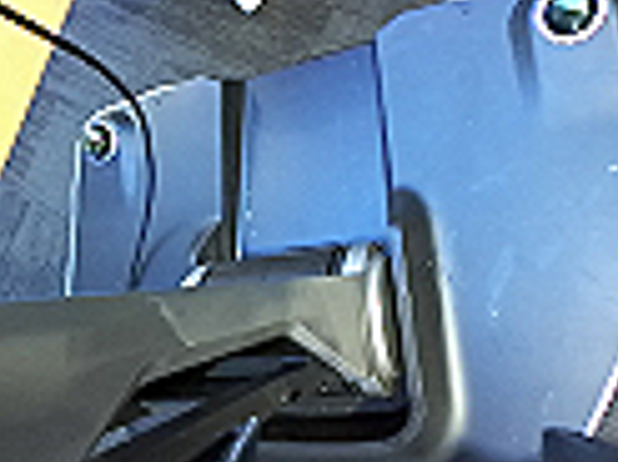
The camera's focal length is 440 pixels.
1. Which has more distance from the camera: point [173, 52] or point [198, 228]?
Point [173, 52]
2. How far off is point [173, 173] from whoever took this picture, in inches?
20.3 in
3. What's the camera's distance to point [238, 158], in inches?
20.3 in
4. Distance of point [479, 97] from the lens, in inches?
15.4 in
